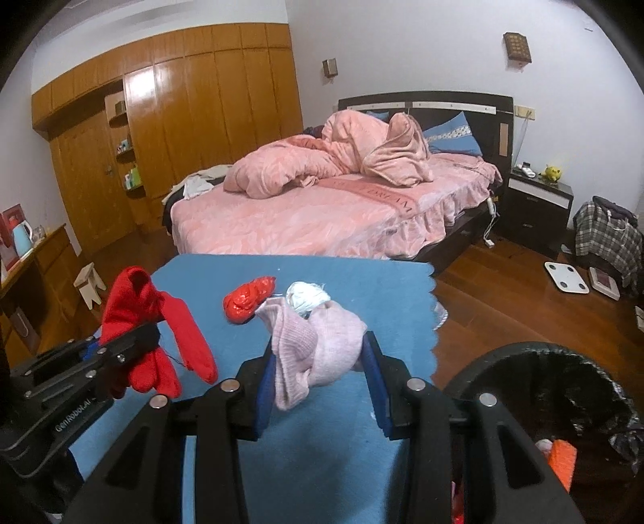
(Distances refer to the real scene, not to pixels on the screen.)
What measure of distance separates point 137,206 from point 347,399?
3334 mm

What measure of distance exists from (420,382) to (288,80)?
383.3 cm

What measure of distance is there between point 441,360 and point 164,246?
2440 millimetres

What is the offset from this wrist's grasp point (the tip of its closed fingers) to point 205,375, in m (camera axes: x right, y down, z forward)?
(-0.077, 0.028, 0.008)

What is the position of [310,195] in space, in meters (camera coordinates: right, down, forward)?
(-0.044, -0.313, 0.936)

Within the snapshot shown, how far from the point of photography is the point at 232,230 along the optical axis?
73.4 centimetres

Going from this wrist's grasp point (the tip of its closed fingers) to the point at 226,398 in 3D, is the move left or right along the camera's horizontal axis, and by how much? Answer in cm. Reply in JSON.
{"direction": "left", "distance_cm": 3.2}

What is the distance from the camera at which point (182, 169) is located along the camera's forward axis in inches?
95.70

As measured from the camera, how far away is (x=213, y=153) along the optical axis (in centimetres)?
259.1

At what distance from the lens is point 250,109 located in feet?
8.523

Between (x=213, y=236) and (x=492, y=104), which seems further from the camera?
(x=492, y=104)

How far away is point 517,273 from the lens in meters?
1.069

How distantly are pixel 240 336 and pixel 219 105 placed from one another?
317.6cm

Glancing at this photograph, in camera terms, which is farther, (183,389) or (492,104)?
(492,104)

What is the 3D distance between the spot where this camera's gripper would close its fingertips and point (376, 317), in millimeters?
195

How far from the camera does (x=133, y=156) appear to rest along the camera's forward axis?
6.817 ft

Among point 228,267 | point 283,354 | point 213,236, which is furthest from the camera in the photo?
point 213,236

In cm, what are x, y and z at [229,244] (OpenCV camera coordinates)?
(-25.7, -8.5, 64.7)

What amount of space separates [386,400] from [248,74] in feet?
11.782

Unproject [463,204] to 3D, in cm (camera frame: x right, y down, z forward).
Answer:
(73.3, -36.6, 109.3)

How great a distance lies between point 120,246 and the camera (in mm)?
2352

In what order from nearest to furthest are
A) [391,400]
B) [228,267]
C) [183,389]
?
[391,400] → [183,389] → [228,267]

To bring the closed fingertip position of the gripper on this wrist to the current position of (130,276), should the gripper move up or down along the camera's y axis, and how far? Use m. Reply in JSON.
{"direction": "up", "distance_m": 0.036}

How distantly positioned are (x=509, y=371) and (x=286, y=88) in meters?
3.780

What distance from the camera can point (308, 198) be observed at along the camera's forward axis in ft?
2.981

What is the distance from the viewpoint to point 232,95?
2352 millimetres

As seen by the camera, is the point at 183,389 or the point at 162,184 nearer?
the point at 183,389
